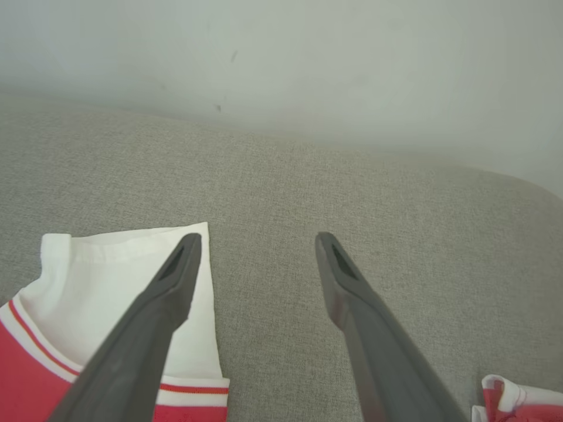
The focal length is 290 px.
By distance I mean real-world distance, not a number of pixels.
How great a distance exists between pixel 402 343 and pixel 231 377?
0.15m

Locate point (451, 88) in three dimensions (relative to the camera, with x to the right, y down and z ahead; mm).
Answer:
(219, -158, 375)

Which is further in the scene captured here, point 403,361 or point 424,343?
point 424,343

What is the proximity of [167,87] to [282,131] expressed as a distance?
194mm

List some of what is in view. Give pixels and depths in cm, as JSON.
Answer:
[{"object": "plain white wall", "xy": [302, 53], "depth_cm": 36.6}]

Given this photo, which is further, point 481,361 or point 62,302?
point 481,361

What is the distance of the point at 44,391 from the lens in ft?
0.51

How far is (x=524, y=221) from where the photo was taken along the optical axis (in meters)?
0.30

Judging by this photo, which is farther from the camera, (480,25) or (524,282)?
(480,25)

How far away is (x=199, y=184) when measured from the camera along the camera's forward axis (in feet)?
0.86

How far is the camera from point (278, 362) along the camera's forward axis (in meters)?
0.19

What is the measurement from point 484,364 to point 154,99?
0.52 meters

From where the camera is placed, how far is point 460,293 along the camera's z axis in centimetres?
23.4

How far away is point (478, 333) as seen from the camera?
219mm

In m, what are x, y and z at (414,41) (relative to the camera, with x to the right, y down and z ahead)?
(0.155, -0.197, 0.336)

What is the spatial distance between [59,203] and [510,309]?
0.38 m

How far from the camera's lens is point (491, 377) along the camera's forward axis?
191 mm

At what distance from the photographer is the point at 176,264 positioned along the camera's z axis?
88 mm
